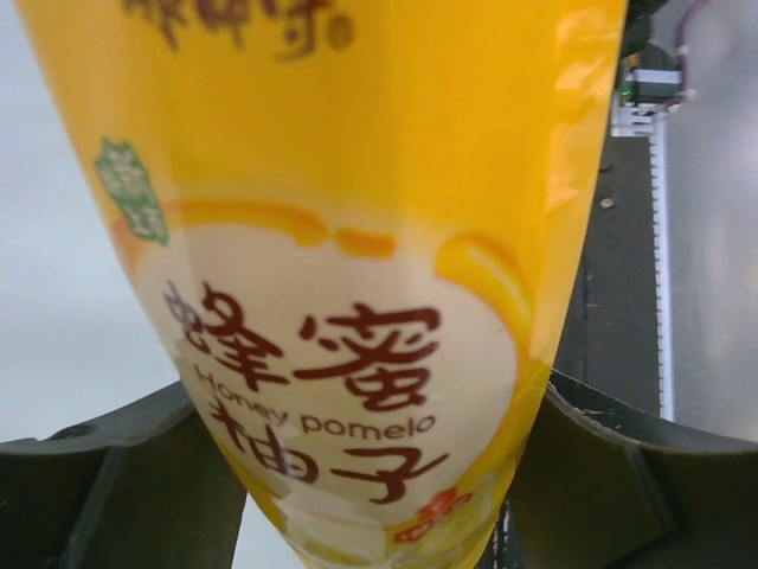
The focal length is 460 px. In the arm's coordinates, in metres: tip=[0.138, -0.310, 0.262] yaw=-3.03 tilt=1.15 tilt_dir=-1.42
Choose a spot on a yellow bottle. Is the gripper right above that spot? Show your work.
Yellow bottle: pixel (344, 186)
Spot straight below the gripper: (377, 343)
Gap right in the picture ~ 0.008 m (as if seen from straight overhead; perspective puts the point's pixel left of the landing spot)
Gap up in the picture ~ 0.000 m
Picture right, in the arm's axes = (cos(yaw), sin(yaw)) = (cos(-3.03), sin(-3.03)) = (-0.994, -0.111)
Picture up, in the arm's axes = (-sin(yaw), cos(yaw)) = (0.111, -0.994)
Move = gap right * picture right + gap up * picture up = 0.008 * (-0.994, -0.111) + 0.000 * (0.111, -0.994) = (-0.008, -0.001) m
New position = tip + move = (0.138, -0.310) + (-0.008, -0.001) = (0.130, -0.311) m
Length of the move = sqrt((-0.008)**2 + (-0.001)**2) = 0.008 m
Lined up (within 0.02 m)? 0.008 < 0.02, so yes
